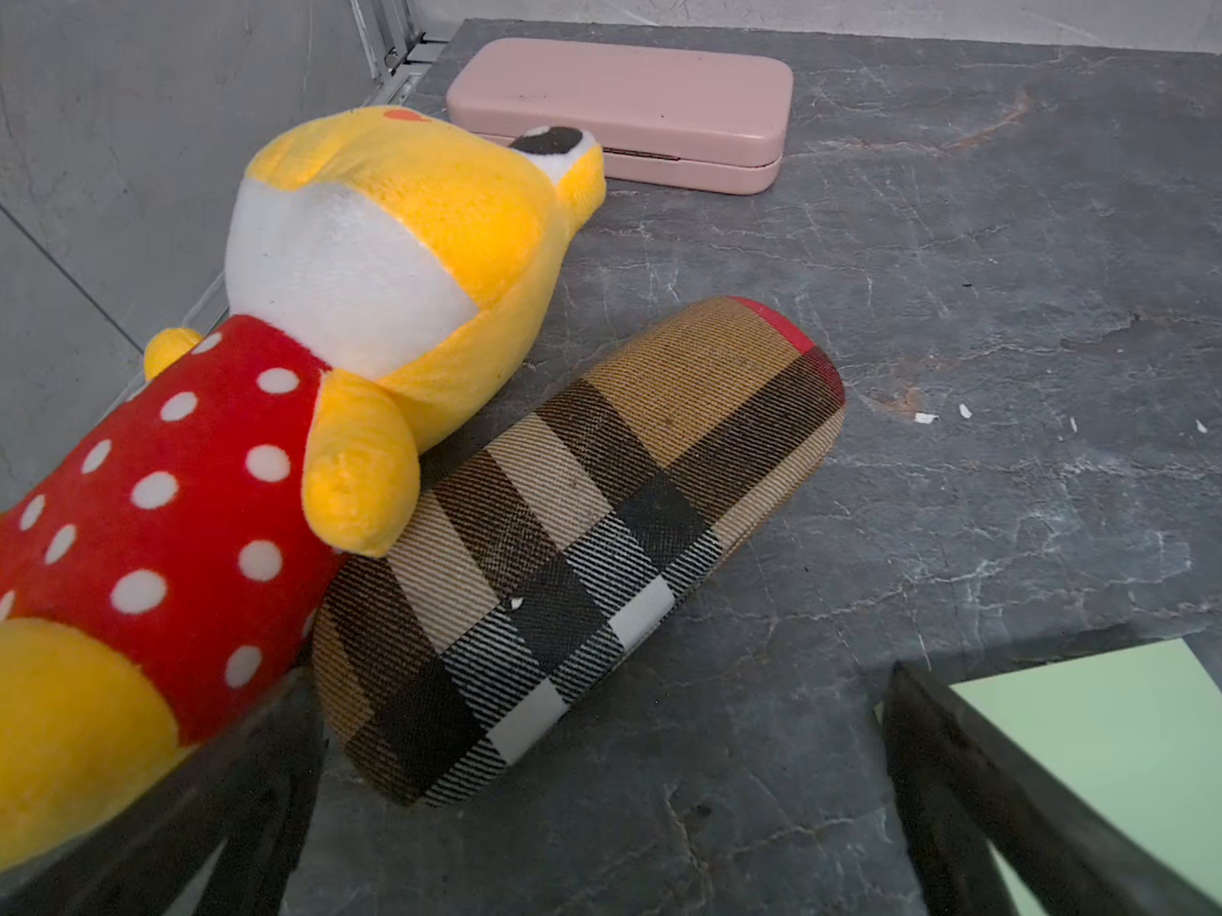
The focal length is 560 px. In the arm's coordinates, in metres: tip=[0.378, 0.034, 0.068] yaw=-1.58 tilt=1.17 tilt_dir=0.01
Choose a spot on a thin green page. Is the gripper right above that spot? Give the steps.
Thin green page: pixel (1127, 721)
Where the gripper would land: (611, 766)
Error right in the picture ≈ 0.118 m
Error up in the picture ≈ 0.006 m
Picture right, in the arm's axes = (cos(yaw), sin(yaw)) = (cos(-1.58), sin(-1.58)) = (-0.009, -1.000)
Picture up, in the arm's axes = (-sin(yaw), cos(yaw)) = (1.000, -0.009)
Move = error right × picture right + error up × picture up = 0.118 × (-0.009, -1.000) + 0.006 × (1.000, -0.009) = (0.005, -0.118) m
Target = tip + move = (0.378, 0.034) + (0.005, -0.118) = (0.383, -0.084) m
Length of the move = √(0.005² + (-0.118)²) = 0.118 m
Lined up (within 0.02 m)? 0.118 ≥ 0.02, so no
